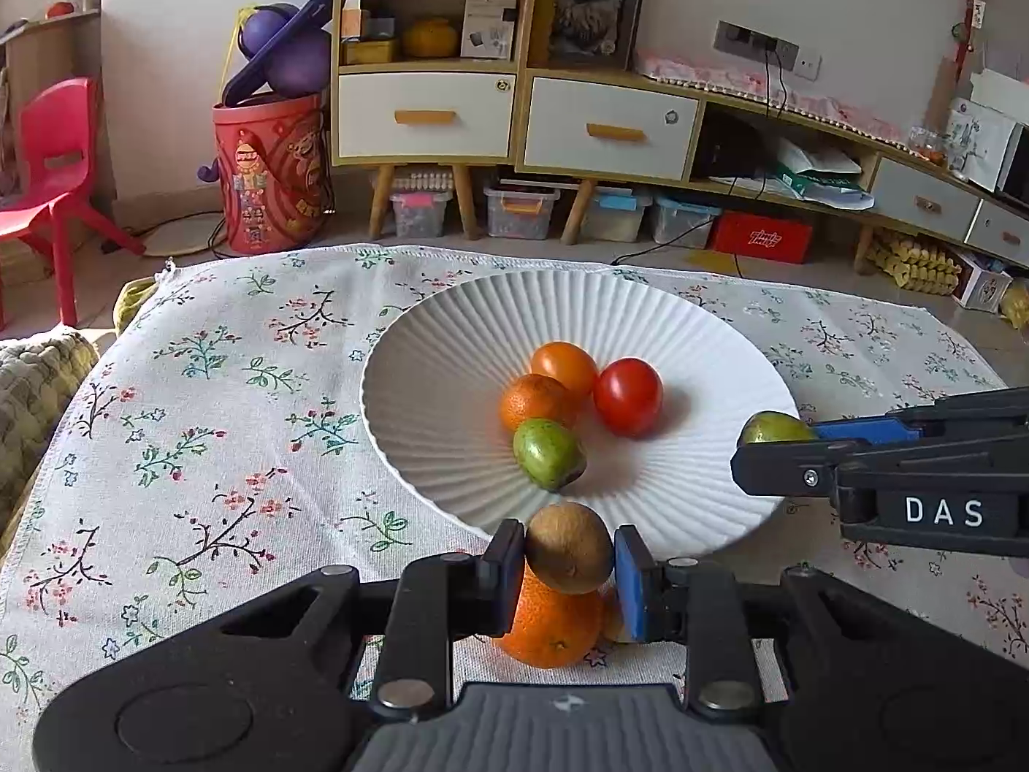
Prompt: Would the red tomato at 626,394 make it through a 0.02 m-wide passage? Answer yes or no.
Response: no

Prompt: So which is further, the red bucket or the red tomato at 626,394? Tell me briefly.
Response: The red bucket is farther.

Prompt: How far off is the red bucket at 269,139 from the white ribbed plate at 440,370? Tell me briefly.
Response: Just about 1.00 m.

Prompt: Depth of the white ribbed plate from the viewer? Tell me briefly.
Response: That's 0.27 m.

